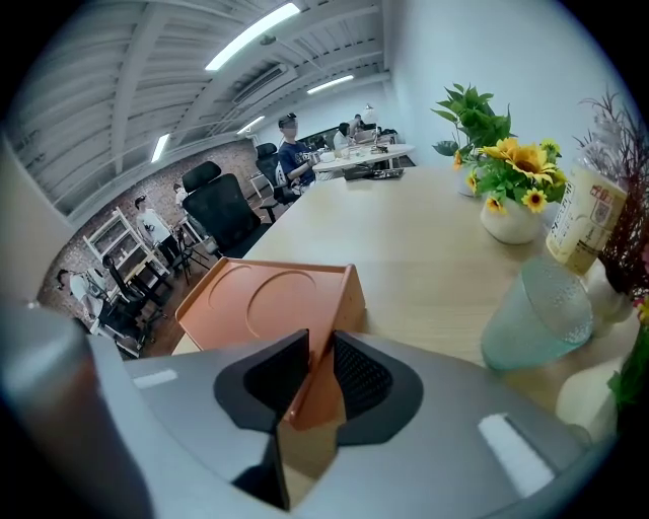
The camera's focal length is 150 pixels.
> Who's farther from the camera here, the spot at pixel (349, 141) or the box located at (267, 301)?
The spot at pixel (349, 141).
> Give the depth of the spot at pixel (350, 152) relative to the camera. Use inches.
46.9 inches.
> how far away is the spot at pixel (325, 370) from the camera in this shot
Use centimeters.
10.7 centimeters.
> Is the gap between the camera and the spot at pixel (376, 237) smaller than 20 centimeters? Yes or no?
No.
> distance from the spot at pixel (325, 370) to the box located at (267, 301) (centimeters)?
9.2 centimeters.
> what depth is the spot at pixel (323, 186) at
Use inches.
27.9 inches.
